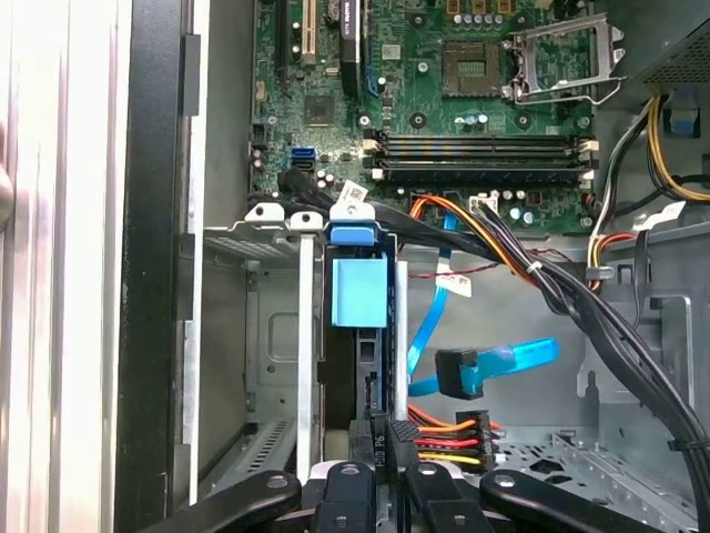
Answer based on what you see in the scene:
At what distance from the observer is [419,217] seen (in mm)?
275

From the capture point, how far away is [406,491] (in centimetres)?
11.0

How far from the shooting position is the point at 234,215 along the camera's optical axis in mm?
265

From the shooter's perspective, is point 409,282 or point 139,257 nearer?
point 139,257

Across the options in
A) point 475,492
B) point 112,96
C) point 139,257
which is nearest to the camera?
point 475,492

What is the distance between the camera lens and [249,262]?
1.053 ft

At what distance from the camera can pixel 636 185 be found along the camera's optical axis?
0.317m

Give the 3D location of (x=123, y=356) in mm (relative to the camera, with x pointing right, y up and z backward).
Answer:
(-80, -30, -153)

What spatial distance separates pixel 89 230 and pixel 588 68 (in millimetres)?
387

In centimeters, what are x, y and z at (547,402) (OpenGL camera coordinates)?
(14.2, -9.5, -31.9)

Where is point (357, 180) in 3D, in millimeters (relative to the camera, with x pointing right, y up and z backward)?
(4, 65, -313)

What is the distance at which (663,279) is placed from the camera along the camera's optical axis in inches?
9.31

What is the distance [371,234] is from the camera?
16.7 cm

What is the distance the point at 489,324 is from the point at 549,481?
112mm

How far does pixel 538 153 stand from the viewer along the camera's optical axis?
0.303 metres

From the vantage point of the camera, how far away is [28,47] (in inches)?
13.65

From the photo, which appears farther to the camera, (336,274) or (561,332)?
(561,332)

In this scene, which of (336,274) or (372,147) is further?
(372,147)

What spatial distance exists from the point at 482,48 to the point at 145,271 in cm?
28.2

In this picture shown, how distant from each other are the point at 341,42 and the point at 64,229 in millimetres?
253

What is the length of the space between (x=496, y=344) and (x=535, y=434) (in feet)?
0.227

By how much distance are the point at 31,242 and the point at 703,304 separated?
0.439m

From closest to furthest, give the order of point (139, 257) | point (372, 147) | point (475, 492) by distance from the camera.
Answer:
point (475, 492), point (139, 257), point (372, 147)
